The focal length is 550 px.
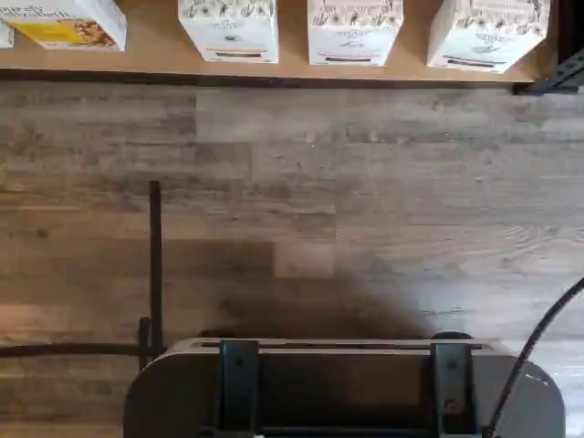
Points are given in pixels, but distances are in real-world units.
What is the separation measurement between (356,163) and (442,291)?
0.267 metres

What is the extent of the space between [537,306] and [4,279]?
0.932 m

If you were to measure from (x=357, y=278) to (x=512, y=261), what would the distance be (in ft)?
0.881

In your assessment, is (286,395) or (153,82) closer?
(286,395)

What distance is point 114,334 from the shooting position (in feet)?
3.195

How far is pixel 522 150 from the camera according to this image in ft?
3.132

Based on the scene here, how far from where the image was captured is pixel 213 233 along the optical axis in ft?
3.174

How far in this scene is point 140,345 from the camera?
38.30 inches

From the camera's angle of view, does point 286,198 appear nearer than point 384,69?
No

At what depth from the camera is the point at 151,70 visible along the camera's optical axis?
90.0 centimetres

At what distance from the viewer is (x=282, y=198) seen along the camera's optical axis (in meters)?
0.964

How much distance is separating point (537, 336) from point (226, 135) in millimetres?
666

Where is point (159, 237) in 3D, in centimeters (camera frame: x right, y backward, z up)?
(-24.8, -97.1, -1.5)

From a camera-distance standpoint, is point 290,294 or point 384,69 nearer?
point 384,69

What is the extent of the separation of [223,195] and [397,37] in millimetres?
391

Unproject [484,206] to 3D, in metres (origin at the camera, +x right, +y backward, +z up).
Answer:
(0.320, -0.955, 0.039)

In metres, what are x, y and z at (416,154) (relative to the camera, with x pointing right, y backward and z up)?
(0.203, -0.958, 0.129)

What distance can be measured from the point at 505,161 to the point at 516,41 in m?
0.272

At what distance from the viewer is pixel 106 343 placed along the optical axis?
0.975 m

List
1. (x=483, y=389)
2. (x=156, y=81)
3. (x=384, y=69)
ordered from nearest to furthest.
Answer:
1. (x=483, y=389)
2. (x=384, y=69)
3. (x=156, y=81)

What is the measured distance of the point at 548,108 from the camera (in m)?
0.954

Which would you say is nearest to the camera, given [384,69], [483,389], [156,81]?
[483,389]

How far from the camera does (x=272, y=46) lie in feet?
2.669
